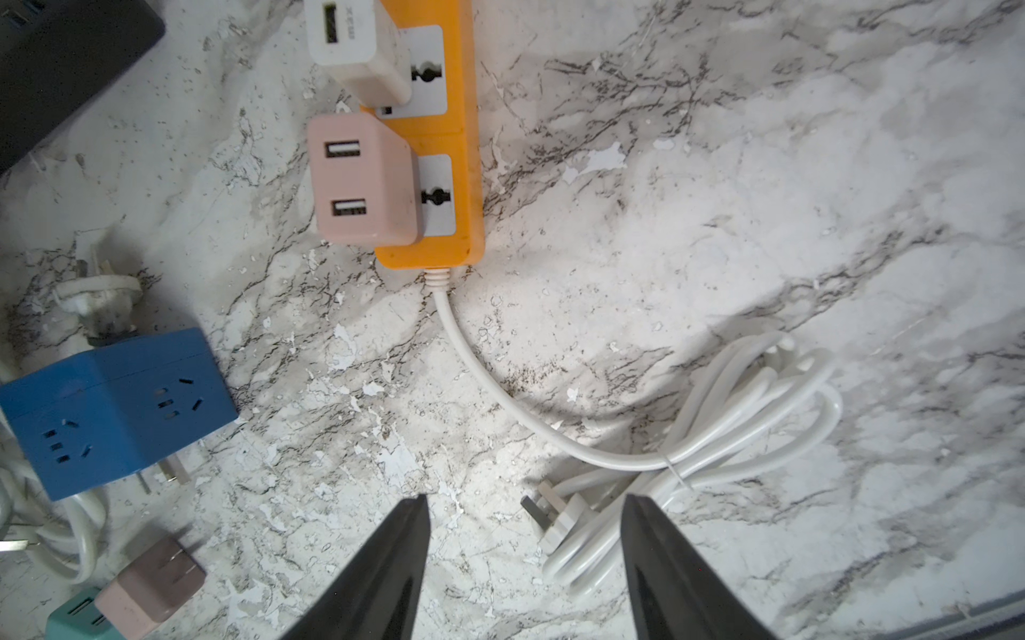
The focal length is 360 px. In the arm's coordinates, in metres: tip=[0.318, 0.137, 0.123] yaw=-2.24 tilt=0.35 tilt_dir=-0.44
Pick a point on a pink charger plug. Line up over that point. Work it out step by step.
Pink charger plug: pixel (360, 177)
Where the gripper would land: (533, 384)
Offset right in the picture ≈ -0.058 m
Offset up in the picture ≈ 0.092 m
Picture right, in the arm's axes = (cos(yaw), sin(yaw)) = (cos(-2.24), sin(-2.24)) = (-0.620, -0.784)
Picture up, in the arm's axes = (-sin(yaw), cos(yaw)) = (0.784, -0.620)
Move = offset right × picture right + offset up × picture up = -0.058 × (-0.620, -0.784) + 0.092 × (0.784, -0.620) = (0.108, -0.012) m
Target = tip + move = (0.318, 0.137) + (0.108, -0.012) = (0.426, 0.125) m
Distance to move = √(0.108² + (-0.012)²) = 0.109 m
Already lined up (within 0.02 m)? 0.109 ≥ 0.02, so no
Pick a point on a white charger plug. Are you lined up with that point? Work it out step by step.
White charger plug: pixel (355, 49)
Where the gripper would land: (533, 384)
Offset right in the picture ≈ -0.061 m
Offset up in the picture ≈ 0.134 m
Picture right, in the arm's axes = (cos(yaw), sin(yaw)) = (cos(-2.24), sin(-2.24)) = (-0.620, -0.784)
Picture up, in the arm's axes = (-sin(yaw), cos(yaw)) = (0.784, -0.620)
Move = offset right × picture right + offset up × picture up = -0.061 × (-0.620, -0.784) + 0.134 × (0.784, -0.620) = (0.143, -0.035) m
Target = tip + move = (0.318, 0.137) + (0.143, -0.035) = (0.461, 0.102) m
Distance to move = √(0.143² + (-0.035)²) = 0.147 m
Lined up (within 0.02 m)? 0.147 ≥ 0.02, so no
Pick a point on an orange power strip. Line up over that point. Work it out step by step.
Orange power strip: pixel (465, 138)
Where the gripper would land: (533, 384)
Offset right in the picture ≈ -0.030 m
Offset up in the picture ≈ 0.117 m
Picture right, in the arm's axes = (cos(yaw), sin(yaw)) = (cos(-2.24), sin(-2.24)) = (-0.620, -0.784)
Picture up, in the arm's axes = (-sin(yaw), cos(yaw)) = (0.784, -0.620)
Move = offset right × picture right + offset up × picture up = -0.030 × (-0.620, -0.784) + 0.117 × (0.784, -0.620) = (0.110, -0.049) m
Target = tip + move = (0.318, 0.137) + (0.110, -0.049) = (0.428, 0.088) m
Distance to move = √(0.110² + (-0.049)²) = 0.120 m
Already lined up (within 0.02 m)? 0.120 ≥ 0.02, so no
